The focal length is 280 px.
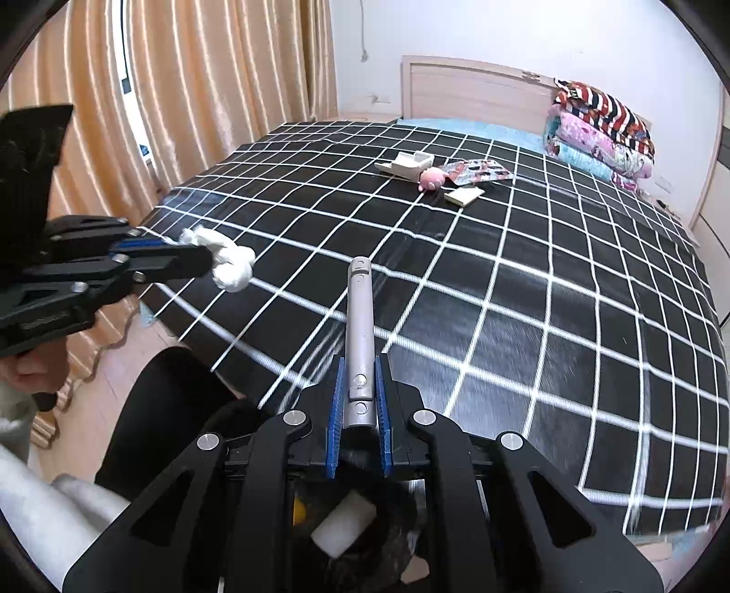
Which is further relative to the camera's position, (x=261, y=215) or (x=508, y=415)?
(x=261, y=215)

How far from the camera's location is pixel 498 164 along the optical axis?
31.2 cm

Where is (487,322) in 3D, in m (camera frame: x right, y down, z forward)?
(0.082, 0.016, 0.173)

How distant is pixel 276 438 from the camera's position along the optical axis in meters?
0.068

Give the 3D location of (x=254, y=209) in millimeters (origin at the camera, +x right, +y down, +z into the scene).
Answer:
(-128, -103, 297)

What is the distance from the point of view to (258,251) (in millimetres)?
243

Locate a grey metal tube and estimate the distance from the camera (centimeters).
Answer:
(358, 328), 13.0 centimeters

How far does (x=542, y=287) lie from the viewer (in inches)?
7.37

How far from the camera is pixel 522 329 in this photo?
166mm

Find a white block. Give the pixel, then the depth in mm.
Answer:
(342, 529), 272 mm

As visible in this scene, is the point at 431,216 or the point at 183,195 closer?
the point at 431,216

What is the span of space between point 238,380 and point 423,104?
2.128 metres

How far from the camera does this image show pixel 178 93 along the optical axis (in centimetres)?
85.2

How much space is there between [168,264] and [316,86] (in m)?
2.089

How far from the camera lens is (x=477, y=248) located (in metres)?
0.221

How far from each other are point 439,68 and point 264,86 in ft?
3.789

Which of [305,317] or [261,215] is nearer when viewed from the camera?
[305,317]

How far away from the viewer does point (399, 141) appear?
0.412 m

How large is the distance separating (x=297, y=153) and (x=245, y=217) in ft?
0.629
